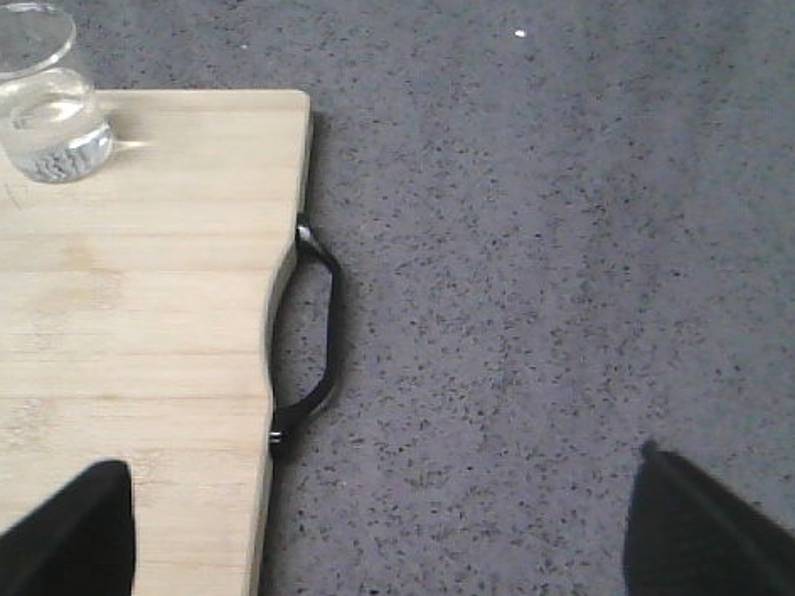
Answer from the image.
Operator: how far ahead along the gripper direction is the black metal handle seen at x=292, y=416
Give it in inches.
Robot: Roughly 6.4 in ahead of the tips.
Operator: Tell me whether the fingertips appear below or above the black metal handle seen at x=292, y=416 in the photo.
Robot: In the photo, the fingertips are below the black metal handle seen at x=292, y=416.
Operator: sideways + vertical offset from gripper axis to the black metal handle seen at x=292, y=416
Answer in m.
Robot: Go 0.035 m to the left and 0.076 m down.
